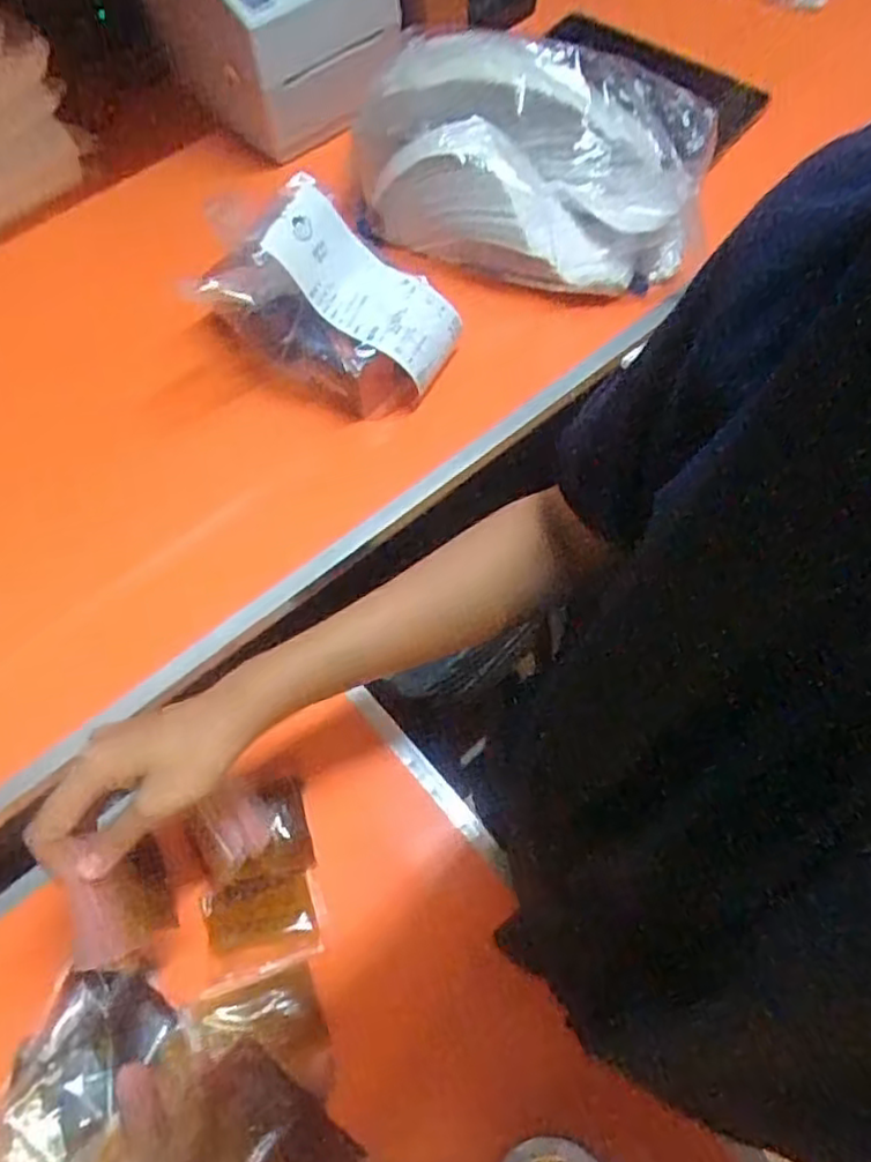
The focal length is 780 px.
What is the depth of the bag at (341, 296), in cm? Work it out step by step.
Edges: (243, 232), (424, 395)
Actual size ≈ 20.0 cm
Apparent size = √((424 − 243)² + (395 − 232)²) = 244 px
Depth = focal length × actual size ÷ apparent size = 780 × 20.0 ÷ 244 = 63.9 cm
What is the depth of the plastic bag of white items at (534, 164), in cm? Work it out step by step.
Edges: (352, 152), (714, 152)
Actual size ≈ 32.4 cm
Apparent size = 714 − 352 = 362 px
Depth = focal length × actual size ÷ apparent size = 780 × 32.4 ÷ 362 = 69.8 cm
